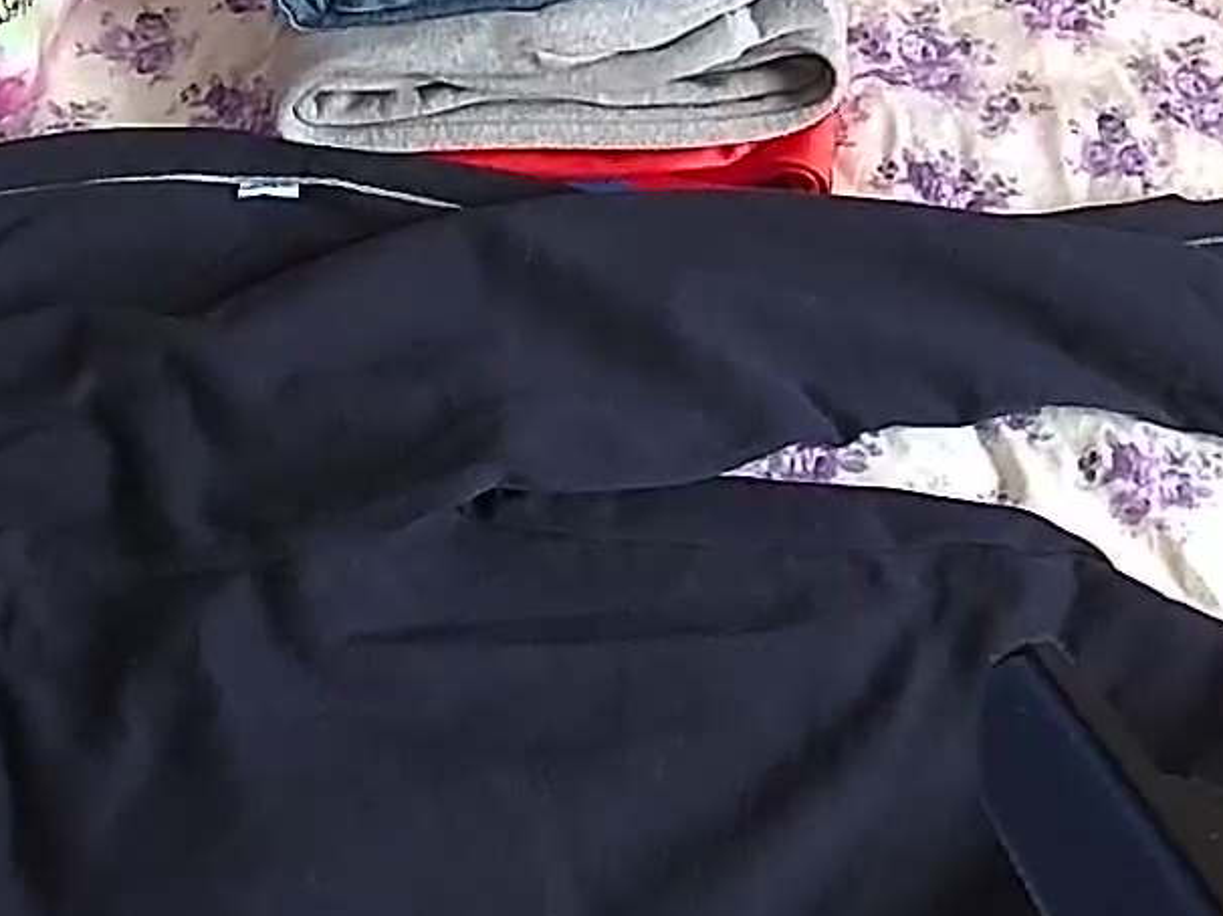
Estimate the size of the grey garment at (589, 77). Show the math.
True size: about 23.0 cm
Opposite edges: (280, 118), (840, 45)
Size in pixels = sqrt((840 - 280)^2 + (118 - 45)^2) = 565 px
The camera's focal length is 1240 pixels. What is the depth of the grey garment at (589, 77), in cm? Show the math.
Distance = focal length * true size / size in pixels = 1240 * 23.0 / 565 = 50.5 cm
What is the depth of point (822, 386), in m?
0.444
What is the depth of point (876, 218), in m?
0.466
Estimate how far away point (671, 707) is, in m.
0.382
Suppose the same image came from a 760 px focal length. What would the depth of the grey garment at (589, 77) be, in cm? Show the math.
Distance = focal length * true size / size in pixels = 760 * 23.0 / 565 = 30.9 cm
